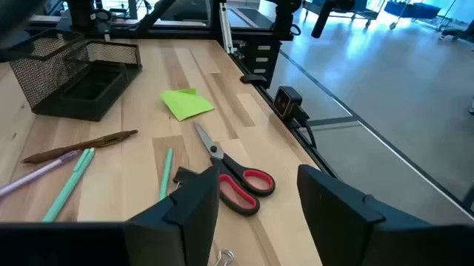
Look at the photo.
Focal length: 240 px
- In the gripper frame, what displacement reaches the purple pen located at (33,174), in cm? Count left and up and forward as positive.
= [+26.0, -8.7, +15.7]
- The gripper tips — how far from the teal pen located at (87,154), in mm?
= 303
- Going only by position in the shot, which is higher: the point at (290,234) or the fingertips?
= the fingertips
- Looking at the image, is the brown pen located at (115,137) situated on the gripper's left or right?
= left
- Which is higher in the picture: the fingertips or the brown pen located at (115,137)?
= the brown pen located at (115,137)
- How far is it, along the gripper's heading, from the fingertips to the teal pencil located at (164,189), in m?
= 0.160
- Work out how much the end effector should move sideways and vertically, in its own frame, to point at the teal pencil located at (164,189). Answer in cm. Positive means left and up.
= [+10.4, -11.0]
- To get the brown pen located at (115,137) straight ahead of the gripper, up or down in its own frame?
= down
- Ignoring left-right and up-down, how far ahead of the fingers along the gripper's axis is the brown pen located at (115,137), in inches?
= 9.3
